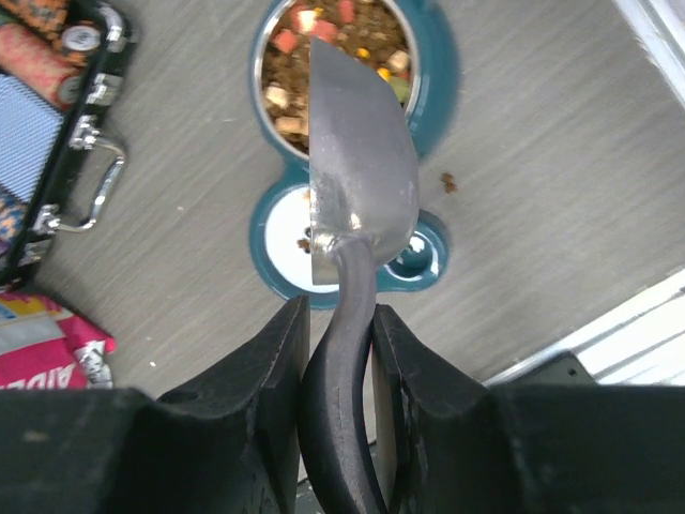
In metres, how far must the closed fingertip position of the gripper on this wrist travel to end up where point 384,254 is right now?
0.025

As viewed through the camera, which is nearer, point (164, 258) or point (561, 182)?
point (561, 182)

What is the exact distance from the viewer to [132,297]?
0.472 m

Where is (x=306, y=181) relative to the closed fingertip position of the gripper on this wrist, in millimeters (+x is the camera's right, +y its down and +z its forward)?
(-27, -77, 221)

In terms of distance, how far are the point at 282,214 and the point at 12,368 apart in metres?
0.259

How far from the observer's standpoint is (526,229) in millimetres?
373

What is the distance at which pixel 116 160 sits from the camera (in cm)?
42.9

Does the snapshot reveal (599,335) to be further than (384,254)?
Yes

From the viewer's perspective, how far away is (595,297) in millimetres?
374

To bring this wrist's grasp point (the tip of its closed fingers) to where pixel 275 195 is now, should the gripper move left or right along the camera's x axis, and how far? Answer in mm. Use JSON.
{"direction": "left", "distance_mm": 52}

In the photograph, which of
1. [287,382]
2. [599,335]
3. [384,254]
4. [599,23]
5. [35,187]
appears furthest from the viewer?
[35,187]

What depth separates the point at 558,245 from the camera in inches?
14.60

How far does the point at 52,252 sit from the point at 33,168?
0.095 metres

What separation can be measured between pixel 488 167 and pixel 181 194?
274 millimetres

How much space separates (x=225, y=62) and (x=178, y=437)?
40.2 centimetres

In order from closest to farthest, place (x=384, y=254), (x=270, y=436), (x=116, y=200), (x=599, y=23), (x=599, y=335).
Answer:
(x=270, y=436) < (x=384, y=254) < (x=599, y=23) < (x=599, y=335) < (x=116, y=200)

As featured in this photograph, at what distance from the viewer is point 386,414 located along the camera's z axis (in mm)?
94

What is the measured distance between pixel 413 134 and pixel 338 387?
0.761 feet

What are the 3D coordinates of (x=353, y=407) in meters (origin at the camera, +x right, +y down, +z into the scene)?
(0.003, 0.035, 0.108)

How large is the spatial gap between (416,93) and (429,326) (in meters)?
0.205

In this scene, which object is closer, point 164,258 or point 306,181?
point 306,181

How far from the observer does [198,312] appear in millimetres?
459

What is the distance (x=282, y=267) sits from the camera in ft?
1.314

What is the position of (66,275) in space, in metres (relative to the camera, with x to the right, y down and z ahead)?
(-0.287, 0.020, 0.482)

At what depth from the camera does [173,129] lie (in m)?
0.416

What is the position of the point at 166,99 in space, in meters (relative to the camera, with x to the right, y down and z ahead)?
(-0.156, -0.140, 0.411)

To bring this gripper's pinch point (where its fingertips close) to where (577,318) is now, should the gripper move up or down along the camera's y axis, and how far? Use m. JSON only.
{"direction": "down", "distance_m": 0.034}
